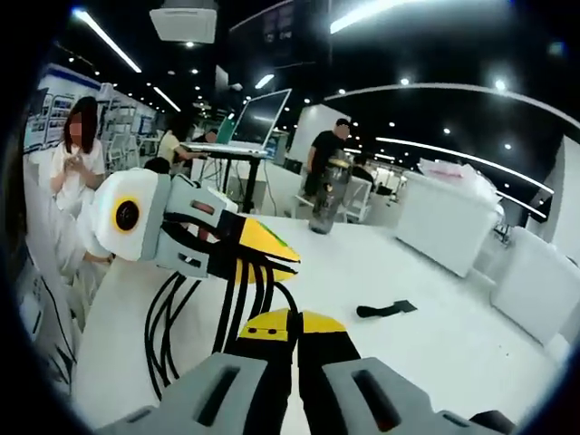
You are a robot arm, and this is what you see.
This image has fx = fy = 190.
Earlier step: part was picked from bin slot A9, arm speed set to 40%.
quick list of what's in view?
A white table with a small black object and a dark bottle on it, robot arms with yellow-tipped grippers, black cables, an open laptop, white bins and a few people.

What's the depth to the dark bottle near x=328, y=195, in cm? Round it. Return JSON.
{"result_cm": 52}

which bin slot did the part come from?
Slot A9

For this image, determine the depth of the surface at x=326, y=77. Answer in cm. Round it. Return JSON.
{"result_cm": 314}

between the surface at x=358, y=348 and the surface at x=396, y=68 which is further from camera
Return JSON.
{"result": "surface at x=396, y=68"}

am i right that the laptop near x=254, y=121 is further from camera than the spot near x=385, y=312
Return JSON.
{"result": true}

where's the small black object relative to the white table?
It's lying on top of the white table, in front of the grippers.

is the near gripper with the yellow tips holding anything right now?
No, nothing visible

